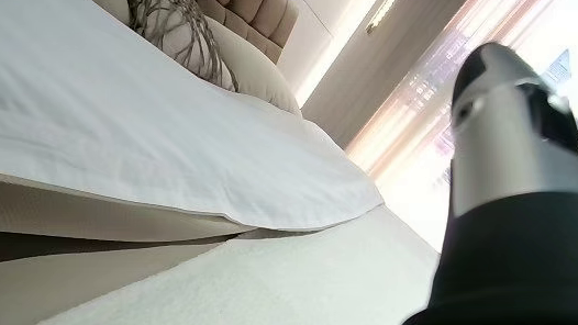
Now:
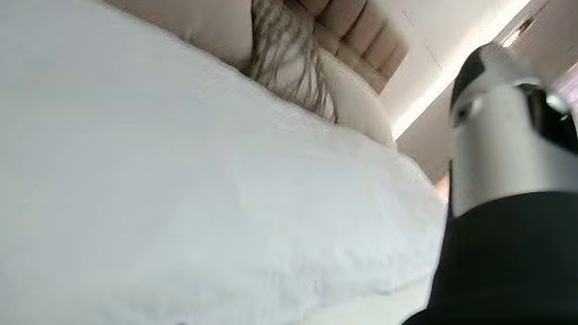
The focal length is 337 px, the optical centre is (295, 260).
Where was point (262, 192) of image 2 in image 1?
[166, 156]
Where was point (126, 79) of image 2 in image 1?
out of view
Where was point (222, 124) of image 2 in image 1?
[109, 90]
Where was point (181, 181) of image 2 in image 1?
[73, 148]
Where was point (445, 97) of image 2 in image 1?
[339, 63]
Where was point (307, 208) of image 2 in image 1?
[217, 168]
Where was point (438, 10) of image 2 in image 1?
out of view
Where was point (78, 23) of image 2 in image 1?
out of view
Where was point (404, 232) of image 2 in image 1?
[317, 187]
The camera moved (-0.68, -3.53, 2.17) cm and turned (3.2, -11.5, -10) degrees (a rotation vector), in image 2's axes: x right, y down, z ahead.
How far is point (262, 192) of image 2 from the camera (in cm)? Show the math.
Same point in image 1: (166, 156)
Lens distortion: small
Without the rotation = (166, 156) rotated by (-3.2, 11.5, 10) degrees = (257, 167)
Parallax in y = 167 - 192 = -25 px
Pixels from centre = 167 - 260 = -93 px
Depth = (focal length · move down - pixels from centre · move ahead) / parallax = (337 · (-3.53) - (-93) · 2.17) / (-25) = (-1189.61 - (-201.81)) / (-25) = -987.8 / (-25) = 39.5 cm
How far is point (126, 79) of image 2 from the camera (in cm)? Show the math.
Same point in image 1: out of view, so can't triangulate
Estimated depth ≈ 36.0 cm
